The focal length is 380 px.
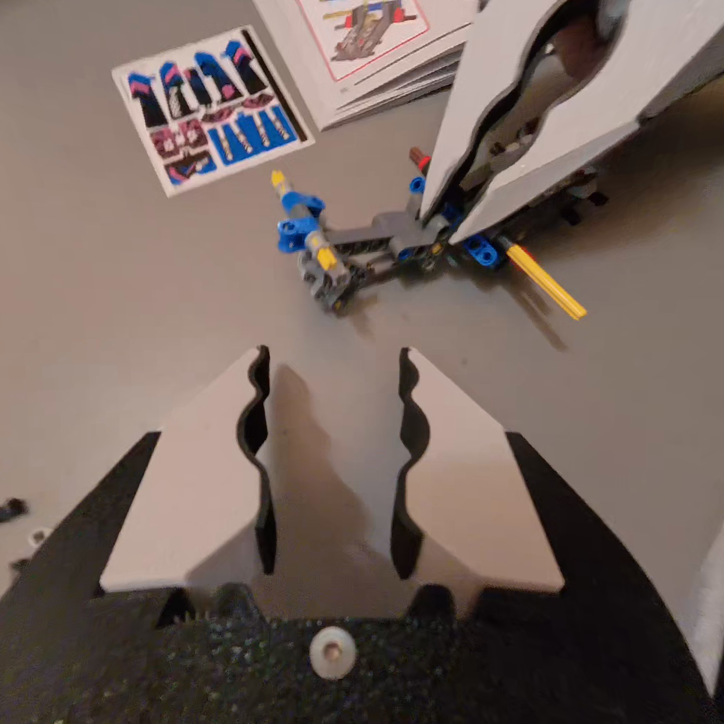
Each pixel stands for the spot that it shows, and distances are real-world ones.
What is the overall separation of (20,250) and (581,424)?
0.267 meters

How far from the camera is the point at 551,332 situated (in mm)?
185

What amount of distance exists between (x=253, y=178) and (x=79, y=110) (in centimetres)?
9.8

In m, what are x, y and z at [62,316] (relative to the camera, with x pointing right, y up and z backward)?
(-0.135, 0.020, -0.164)

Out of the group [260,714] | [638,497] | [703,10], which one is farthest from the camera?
[638,497]

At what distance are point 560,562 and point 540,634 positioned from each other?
14mm

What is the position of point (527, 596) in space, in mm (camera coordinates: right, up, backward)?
(26, -38, -60)

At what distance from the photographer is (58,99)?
7.76 inches

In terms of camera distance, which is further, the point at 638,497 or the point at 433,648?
the point at 638,497

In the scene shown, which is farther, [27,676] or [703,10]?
[703,10]

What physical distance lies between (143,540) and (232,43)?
0.259m

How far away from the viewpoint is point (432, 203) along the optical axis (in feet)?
0.518

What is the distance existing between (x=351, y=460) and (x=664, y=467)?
136 millimetres

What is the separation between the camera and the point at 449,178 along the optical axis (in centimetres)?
15.2

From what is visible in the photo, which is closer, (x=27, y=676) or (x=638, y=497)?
(x=27, y=676)

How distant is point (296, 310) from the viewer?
6.93 inches

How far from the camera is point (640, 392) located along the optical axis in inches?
7.12

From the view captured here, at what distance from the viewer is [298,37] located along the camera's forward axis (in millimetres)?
220

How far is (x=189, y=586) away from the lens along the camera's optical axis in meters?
0.057

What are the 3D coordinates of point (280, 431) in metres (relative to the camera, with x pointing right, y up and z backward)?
(-0.035, -0.030, -0.159)

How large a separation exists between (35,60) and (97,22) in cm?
3.9

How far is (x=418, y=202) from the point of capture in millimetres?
168

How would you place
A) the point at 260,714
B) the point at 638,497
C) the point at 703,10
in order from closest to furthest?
the point at 260,714 → the point at 703,10 → the point at 638,497
